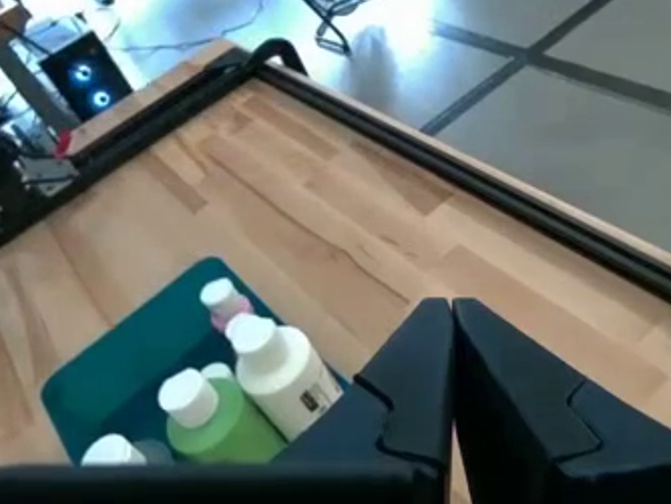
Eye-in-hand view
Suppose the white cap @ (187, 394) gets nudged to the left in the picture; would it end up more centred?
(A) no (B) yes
(A) no
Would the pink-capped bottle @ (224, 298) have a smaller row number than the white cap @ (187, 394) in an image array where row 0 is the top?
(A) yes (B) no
(A) yes
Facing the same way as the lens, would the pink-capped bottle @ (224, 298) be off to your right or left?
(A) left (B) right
(A) left
